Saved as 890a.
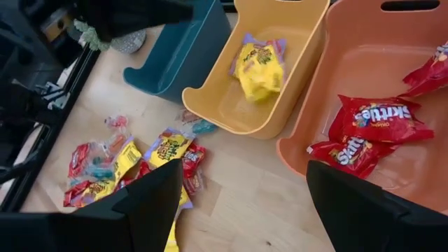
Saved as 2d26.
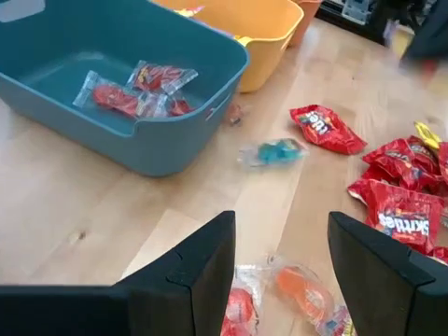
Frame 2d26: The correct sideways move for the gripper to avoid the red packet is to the left.
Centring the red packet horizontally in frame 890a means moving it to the left.
